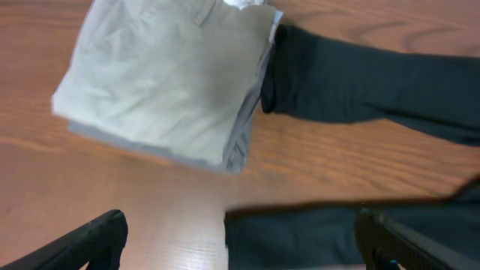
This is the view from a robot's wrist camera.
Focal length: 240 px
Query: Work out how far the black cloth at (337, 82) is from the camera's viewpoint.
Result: 39.2 centimetres.
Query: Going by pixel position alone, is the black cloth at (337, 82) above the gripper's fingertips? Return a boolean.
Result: True.
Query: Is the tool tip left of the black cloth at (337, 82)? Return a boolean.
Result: True
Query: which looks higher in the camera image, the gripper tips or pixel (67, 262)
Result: The gripper tips.
